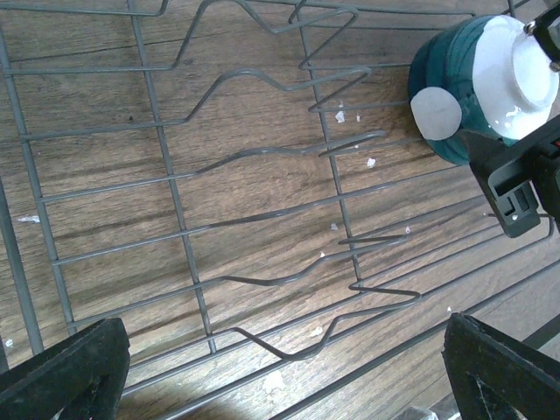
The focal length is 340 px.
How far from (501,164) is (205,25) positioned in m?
0.191

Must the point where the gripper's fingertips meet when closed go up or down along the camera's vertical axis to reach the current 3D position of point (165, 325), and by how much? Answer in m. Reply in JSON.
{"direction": "down", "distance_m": 0.029}

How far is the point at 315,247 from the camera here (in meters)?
0.244

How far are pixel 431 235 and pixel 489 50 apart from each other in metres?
0.149

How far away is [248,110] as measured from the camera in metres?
0.227

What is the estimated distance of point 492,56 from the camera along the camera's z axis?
0.751ft

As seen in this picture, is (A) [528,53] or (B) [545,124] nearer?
(B) [545,124]

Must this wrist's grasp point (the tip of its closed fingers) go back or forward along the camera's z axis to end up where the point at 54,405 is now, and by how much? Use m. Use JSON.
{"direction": "back", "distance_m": 0.029}

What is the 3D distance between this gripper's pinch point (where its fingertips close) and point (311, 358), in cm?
15.6

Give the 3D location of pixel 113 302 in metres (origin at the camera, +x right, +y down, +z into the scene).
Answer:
(-0.091, 0.048, 0.182)

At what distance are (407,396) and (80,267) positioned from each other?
257mm

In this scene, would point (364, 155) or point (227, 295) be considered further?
point (364, 155)

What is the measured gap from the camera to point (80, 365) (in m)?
0.074

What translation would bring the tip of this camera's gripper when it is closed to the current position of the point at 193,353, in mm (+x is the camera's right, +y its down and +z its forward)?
(-53, 48, 104)

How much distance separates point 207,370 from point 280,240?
9.1 centimetres

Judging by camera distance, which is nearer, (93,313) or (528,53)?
(93,313)

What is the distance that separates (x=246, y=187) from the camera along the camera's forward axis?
0.729 feet

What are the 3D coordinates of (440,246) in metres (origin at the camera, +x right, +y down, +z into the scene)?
(0.140, 0.030, 0.305)

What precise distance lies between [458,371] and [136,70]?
0.208 m

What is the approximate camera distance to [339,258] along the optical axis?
0.253m

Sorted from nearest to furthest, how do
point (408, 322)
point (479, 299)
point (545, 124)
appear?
1. point (545, 124)
2. point (408, 322)
3. point (479, 299)

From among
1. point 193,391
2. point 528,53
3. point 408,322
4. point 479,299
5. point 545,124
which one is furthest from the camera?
point 479,299

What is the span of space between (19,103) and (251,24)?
0.147 m

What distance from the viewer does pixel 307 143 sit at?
0.811ft

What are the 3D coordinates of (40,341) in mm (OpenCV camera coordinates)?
(-118, 62, 164)

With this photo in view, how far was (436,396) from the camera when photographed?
28.9cm

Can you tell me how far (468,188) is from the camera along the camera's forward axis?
33.0 centimetres
